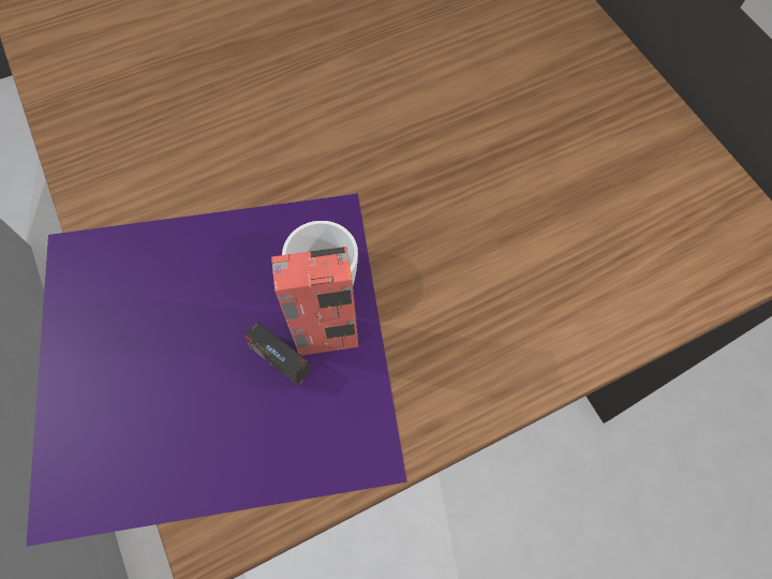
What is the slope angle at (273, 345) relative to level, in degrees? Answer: around 0 degrees
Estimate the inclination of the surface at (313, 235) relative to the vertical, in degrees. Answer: around 5 degrees
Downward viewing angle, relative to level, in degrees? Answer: around 66 degrees
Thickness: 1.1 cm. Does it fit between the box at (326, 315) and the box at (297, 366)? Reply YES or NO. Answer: NO
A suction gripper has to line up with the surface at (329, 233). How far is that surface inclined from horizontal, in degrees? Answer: around 86 degrees
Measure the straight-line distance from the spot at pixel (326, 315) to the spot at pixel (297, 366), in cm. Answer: around 7.9 cm
